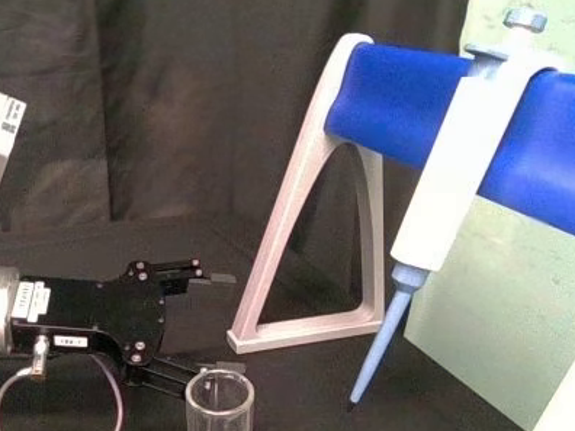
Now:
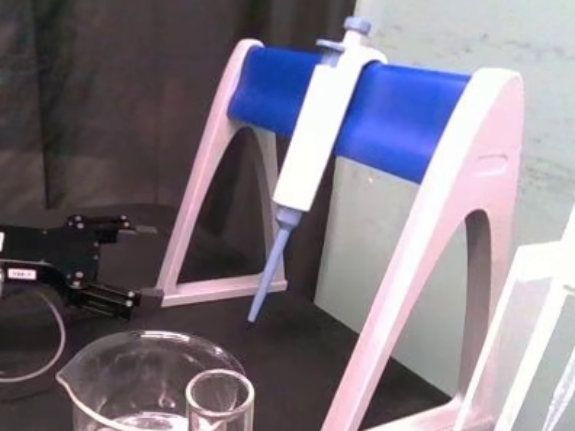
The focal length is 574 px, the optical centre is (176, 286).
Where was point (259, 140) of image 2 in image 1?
[361, 156]
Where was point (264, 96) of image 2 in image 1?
[377, 110]
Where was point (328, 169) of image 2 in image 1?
hidden
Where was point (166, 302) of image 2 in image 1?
[243, 349]
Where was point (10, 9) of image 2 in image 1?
[71, 2]
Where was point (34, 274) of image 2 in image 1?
[85, 342]
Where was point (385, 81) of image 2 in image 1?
[564, 99]
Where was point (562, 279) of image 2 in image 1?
out of view
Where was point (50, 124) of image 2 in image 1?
[114, 128]
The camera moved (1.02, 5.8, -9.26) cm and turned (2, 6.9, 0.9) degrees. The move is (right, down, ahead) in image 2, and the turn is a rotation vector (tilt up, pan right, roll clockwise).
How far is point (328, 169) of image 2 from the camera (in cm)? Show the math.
Match in image 1: hidden, so can't triangulate
Depth ~ 95.4 cm
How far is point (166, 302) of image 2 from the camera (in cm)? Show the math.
Match in image 1: (243, 349)
Lens distortion: small
With the camera's turn undone = (243, 349) rotated by (-2, -6.9, -0.9) degrees = (175, 368)
Parallax in y = 368 - 302 = 66 px
Pixels from centre = 368 - 286 = 82 px
Depth = (focal length * move down - pixels from centre * move ahead) / parallax = (574 * 5.8 - 82 * (-9.26)) / 66 = (3329.2 - (-759.32)) / 66 = 4088.52 / 66 = 61.9 cm
